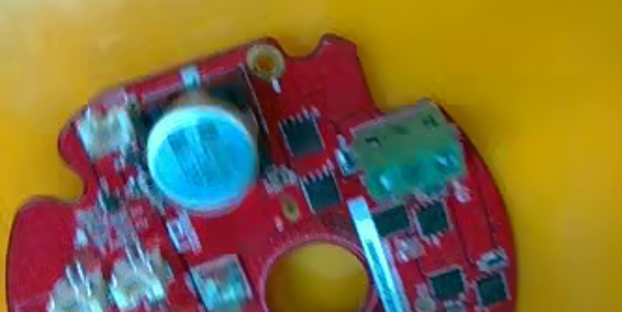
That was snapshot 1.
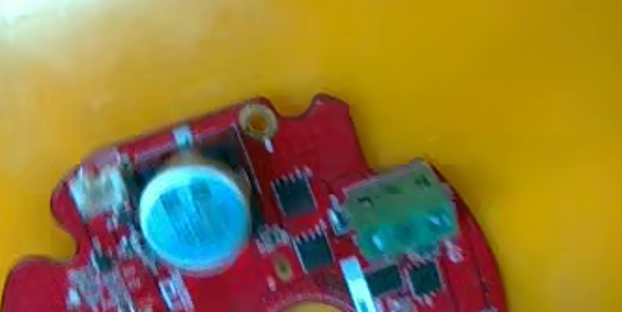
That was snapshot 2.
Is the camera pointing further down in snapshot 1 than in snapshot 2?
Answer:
Yes
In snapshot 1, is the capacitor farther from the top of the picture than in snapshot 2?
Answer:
No
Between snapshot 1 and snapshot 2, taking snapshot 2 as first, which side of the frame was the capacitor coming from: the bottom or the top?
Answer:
The bottom
